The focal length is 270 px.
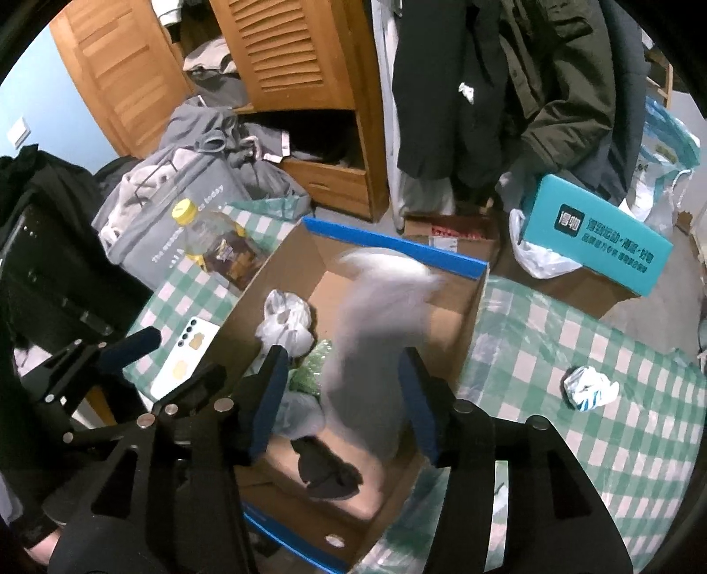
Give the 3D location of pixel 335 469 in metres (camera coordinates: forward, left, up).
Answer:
(0.230, 0.007, -0.186)

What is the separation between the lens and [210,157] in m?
0.499

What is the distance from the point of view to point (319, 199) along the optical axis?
961 millimetres

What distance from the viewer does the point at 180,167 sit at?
1.527 feet

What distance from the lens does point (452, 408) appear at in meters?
0.076

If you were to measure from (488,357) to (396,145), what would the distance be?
1.638ft

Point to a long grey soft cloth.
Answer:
(371,353)

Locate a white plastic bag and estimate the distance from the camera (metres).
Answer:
(285, 320), 0.323 metres

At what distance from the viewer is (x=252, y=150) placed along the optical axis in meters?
0.844

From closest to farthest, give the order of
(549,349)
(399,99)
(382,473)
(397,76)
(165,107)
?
(382,473) → (549,349) → (397,76) → (399,99) → (165,107)

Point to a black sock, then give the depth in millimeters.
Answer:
(329, 473), 224 millimeters

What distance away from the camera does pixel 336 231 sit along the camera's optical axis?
31.1 centimetres

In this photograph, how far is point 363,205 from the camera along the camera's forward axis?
862mm

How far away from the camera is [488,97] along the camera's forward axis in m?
0.342

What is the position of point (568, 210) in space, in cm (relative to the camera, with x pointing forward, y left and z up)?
(33.1, -38.4, 12.7)

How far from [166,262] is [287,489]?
49.7cm

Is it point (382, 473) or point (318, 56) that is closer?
point (382, 473)

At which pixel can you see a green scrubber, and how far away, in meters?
[314, 371], 0.305 meters

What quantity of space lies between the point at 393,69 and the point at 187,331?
0.604 m

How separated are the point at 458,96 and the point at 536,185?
0.210 metres

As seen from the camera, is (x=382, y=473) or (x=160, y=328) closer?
(x=382, y=473)
